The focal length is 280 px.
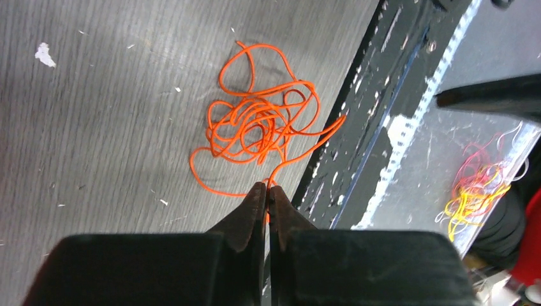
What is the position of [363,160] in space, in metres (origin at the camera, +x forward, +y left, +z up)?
(0.287, -0.098, -0.007)

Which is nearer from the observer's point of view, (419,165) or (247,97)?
(247,97)

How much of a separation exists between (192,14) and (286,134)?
10.7 cm

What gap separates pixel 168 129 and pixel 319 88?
0.394 feet

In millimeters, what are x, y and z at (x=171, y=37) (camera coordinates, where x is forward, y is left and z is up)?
(152, 55, 65)

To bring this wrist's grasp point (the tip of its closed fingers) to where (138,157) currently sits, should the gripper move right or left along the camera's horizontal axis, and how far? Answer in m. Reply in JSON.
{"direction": "left", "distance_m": 0.079}

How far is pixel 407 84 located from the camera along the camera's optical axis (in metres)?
0.273

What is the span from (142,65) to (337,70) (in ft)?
0.479

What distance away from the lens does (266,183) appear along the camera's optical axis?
23.2 cm

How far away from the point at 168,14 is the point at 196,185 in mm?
110

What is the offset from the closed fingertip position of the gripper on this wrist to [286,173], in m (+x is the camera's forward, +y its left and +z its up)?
(0.091, -0.017, 0.002)

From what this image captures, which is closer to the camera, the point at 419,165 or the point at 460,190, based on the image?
the point at 419,165

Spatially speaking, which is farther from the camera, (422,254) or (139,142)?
(139,142)

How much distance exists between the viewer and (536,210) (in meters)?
0.740

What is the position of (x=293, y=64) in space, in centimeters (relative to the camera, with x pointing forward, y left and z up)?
(20.0, -1.7, 6.5)

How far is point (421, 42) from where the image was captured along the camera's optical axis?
0.853 ft

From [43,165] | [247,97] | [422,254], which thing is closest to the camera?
[422,254]

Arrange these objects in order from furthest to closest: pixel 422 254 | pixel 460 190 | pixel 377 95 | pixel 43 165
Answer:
pixel 460 190 > pixel 377 95 > pixel 43 165 > pixel 422 254

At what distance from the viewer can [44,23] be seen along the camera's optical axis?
0.124 m

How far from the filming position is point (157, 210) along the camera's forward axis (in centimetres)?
19.1

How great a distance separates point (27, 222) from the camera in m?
0.152

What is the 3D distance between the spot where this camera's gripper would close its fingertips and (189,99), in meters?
0.074

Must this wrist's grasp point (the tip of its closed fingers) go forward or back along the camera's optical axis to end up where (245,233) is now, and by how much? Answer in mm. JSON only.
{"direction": "back", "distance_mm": 70}

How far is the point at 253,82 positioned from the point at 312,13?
6.4cm

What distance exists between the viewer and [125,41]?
142 mm

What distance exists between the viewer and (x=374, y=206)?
333mm
